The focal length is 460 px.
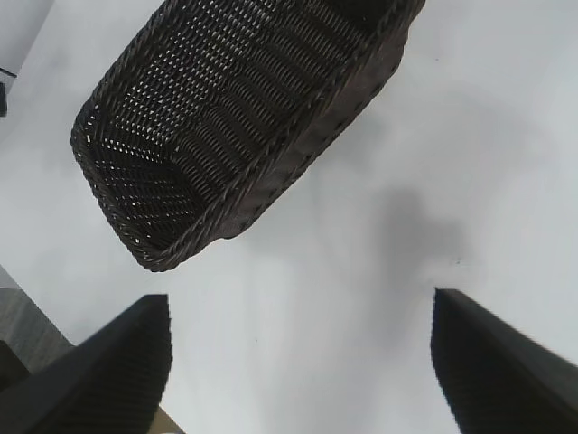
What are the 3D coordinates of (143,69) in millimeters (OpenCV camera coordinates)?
(-130, -120, 407)

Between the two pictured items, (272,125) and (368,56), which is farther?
(272,125)

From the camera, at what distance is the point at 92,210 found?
0.525 metres

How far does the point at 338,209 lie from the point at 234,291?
0.118 metres

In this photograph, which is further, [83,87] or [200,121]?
[83,87]

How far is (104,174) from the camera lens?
0.391 metres

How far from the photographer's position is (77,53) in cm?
61.8

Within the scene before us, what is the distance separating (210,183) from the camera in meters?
0.428

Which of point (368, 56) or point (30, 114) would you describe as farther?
point (30, 114)

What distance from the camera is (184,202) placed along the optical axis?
0.420 m

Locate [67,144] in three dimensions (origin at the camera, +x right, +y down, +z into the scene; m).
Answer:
(-0.277, -0.077, 0.576)

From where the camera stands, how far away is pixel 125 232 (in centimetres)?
36.1

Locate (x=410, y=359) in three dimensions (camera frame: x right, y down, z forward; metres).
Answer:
(0.083, 0.107, 0.327)

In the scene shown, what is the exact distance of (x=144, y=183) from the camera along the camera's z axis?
0.413 metres

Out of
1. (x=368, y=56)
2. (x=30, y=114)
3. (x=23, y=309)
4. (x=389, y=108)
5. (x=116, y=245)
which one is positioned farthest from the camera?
(x=23, y=309)

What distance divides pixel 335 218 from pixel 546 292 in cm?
15.8

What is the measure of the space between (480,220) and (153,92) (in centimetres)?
29.9

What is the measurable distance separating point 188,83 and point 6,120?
1.207 feet

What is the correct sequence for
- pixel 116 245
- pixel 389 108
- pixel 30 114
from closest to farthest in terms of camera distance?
pixel 389 108 < pixel 116 245 < pixel 30 114

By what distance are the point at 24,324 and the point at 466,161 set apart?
5.686ft

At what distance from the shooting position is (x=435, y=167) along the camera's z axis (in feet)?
1.165

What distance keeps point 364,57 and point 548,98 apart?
0.146m

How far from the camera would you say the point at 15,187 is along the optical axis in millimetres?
601
